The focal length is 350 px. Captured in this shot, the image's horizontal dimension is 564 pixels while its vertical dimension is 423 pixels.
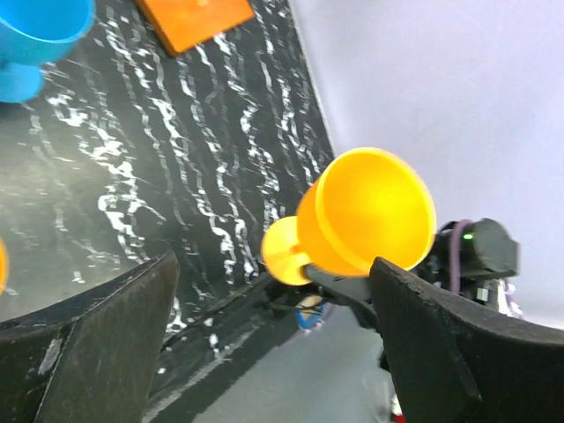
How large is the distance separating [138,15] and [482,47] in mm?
575

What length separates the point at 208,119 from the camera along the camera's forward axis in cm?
57.3

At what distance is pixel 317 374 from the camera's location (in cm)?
70.1

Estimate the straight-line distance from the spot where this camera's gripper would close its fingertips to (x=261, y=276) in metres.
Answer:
0.482

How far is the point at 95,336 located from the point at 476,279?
41.6cm

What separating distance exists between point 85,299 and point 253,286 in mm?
525

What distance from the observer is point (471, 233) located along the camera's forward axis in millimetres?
355

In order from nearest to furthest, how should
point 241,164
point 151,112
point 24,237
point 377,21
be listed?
point 24,237 → point 151,112 → point 241,164 → point 377,21

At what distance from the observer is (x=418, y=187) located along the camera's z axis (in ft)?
0.781

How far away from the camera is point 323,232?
21.7 centimetres

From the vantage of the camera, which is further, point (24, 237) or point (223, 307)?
point (223, 307)

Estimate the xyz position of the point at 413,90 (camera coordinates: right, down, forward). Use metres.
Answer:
(0.280, -0.251, 0.697)

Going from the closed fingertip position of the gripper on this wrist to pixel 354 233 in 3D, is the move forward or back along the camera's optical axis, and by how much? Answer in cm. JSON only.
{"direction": "forward", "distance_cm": 12.9}

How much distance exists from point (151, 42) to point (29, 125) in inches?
8.58

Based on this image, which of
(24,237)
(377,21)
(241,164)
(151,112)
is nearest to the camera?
(24,237)

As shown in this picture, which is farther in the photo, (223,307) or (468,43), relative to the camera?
(468,43)

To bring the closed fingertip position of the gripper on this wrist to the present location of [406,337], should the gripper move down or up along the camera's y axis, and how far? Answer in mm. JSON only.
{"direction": "down", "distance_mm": 18}

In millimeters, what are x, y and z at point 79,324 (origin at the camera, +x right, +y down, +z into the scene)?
(-43, 24, 75)

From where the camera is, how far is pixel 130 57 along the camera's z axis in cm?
48.7

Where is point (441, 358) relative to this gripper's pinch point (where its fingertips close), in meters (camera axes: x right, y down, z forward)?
(0.041, 0.015, -0.068)

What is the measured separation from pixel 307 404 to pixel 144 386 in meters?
0.653

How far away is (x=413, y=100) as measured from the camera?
27.71 inches

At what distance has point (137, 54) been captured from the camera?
49.6 cm

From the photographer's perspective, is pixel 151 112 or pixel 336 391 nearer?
pixel 151 112

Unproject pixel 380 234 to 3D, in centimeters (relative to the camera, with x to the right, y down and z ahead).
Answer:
(7.9, 1.6, 26.3)

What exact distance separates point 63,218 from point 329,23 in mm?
670

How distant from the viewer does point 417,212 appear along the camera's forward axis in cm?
24.2
